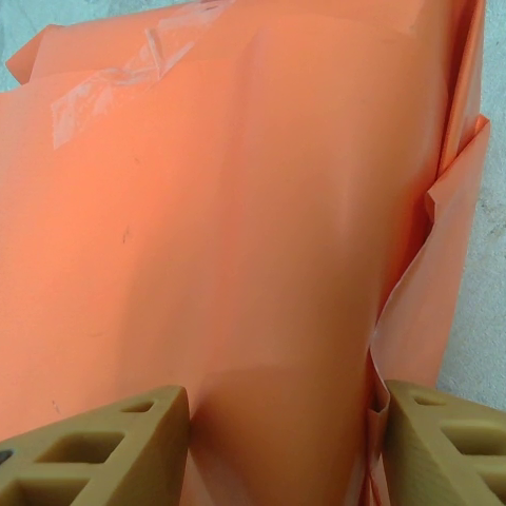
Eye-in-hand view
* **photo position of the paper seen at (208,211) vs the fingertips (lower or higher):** higher
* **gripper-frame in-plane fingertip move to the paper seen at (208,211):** 0.017 meters left / 0.038 meters up
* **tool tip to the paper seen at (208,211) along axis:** 0.021 meters
